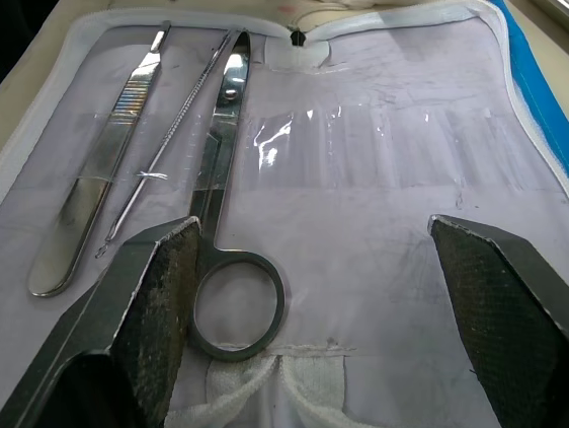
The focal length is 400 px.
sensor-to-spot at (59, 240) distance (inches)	3.7
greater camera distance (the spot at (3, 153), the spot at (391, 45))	spot at (391, 45)
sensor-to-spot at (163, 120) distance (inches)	4.7
